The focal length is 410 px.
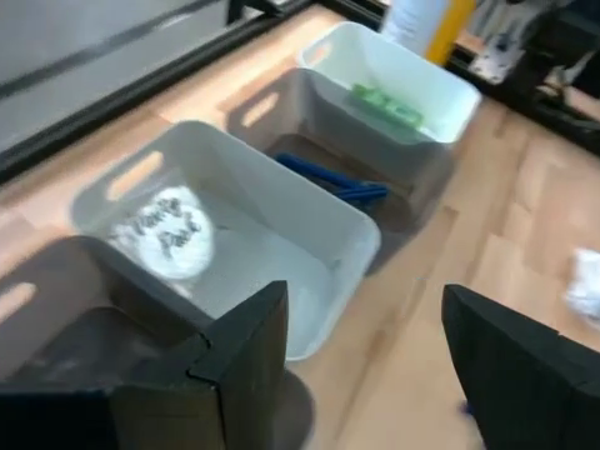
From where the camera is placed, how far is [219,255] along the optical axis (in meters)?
0.366

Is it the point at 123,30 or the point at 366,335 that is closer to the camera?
the point at 366,335

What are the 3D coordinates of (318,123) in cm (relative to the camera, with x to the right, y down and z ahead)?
(2.2, -11.6, 46.3)

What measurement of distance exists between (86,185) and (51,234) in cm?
9.0

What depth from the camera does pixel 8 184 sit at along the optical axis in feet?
1.211

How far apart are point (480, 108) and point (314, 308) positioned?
44.5 centimetres

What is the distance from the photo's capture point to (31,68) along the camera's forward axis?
1.720m

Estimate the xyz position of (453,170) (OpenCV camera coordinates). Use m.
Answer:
(0.196, -0.070, 0.504)

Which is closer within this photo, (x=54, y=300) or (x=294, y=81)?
(x=54, y=300)

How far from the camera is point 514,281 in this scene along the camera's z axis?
0.418m

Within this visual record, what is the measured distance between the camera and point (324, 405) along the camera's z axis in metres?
0.310

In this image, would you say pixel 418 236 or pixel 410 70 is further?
pixel 410 70

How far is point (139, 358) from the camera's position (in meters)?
0.305

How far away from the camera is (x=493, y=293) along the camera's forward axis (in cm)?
40.3

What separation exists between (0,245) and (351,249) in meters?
0.281

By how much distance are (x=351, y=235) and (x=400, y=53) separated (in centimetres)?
28.8

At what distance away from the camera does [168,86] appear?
0.482 metres

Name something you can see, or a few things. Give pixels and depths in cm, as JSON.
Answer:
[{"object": "packet", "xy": [174, 231], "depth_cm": 32.9}]
